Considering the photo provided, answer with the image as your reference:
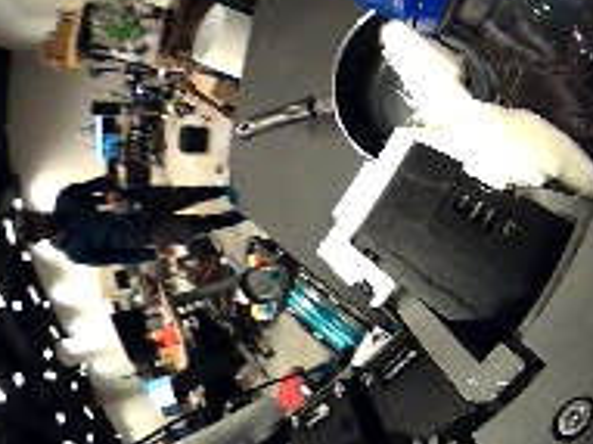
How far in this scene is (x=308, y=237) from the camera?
18.50 inches

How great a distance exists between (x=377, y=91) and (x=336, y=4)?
0.211m

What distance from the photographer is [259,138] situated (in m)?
0.535

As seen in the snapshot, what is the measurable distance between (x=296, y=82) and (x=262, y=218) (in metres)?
0.325

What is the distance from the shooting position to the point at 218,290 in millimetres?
2373

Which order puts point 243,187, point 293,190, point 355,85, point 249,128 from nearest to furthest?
1. point 355,85
2. point 249,128
3. point 293,190
4. point 243,187

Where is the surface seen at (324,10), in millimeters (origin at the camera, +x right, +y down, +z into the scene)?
(54, -398, 332)

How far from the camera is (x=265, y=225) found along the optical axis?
569 millimetres

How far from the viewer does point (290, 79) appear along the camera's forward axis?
43.0 centimetres

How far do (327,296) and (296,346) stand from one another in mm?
2252

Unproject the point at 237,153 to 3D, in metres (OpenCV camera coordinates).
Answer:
(-0.163, -0.182, 0.613)

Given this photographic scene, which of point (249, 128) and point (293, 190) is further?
point (293, 190)

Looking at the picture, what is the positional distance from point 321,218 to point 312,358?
7.877 feet

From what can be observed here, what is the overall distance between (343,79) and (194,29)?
120.8cm

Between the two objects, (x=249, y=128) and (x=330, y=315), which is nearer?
(x=249, y=128)

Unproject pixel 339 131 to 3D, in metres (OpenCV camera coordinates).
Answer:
(0.074, -0.149, 0.371)

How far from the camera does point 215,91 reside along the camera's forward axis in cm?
149.4

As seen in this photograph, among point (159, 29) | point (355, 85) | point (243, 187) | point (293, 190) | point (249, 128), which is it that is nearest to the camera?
point (355, 85)

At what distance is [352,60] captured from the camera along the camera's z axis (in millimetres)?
262

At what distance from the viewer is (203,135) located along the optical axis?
2.737 meters

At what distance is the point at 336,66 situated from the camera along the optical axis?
0.250 meters

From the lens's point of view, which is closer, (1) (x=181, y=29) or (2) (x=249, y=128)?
(2) (x=249, y=128)

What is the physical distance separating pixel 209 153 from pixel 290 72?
272.0cm
